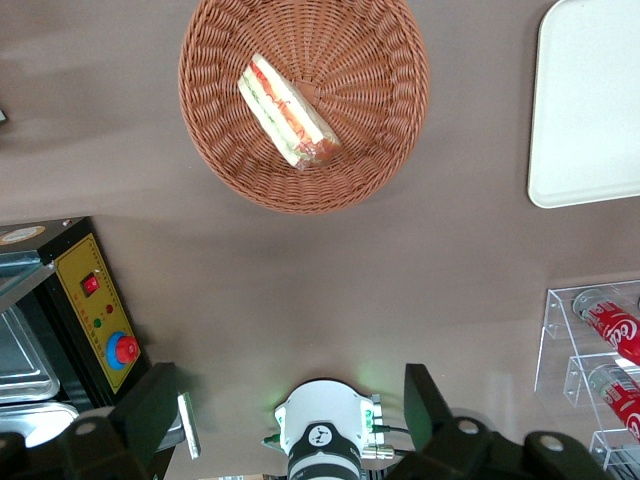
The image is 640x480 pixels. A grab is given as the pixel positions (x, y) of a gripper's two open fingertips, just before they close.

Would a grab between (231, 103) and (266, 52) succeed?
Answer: No

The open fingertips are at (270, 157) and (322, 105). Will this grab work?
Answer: Yes

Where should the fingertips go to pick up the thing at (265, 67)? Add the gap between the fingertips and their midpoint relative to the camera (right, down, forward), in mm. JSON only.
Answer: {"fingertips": [[263, 153], [320, 99]], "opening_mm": 87, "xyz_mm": [-35, -131, 430]}

